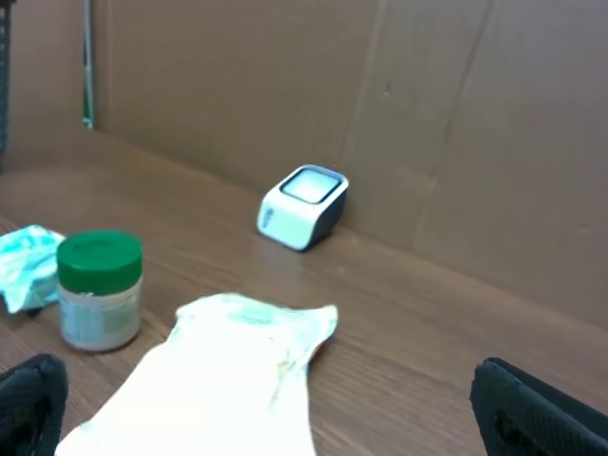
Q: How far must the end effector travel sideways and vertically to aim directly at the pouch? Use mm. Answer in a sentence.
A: The alignment correction needed for the pouch in the gripper frame is 45 millimetres to the left and 160 millimetres down.
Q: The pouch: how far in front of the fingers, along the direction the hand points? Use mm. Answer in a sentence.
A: In the pointing direction, the distance still to close between the jaws and the pouch is 159 millimetres.
